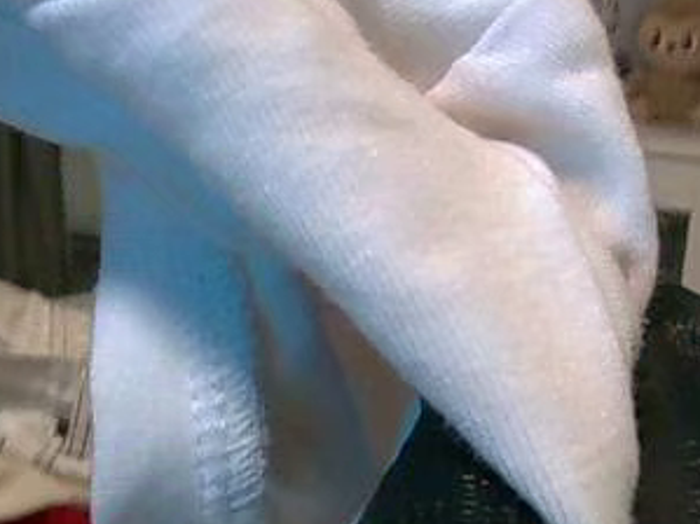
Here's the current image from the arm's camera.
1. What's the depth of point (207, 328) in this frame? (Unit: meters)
About 0.102 meters.
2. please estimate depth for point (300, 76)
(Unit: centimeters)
Somewhere near 6.7 centimeters.
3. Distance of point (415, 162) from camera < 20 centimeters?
yes
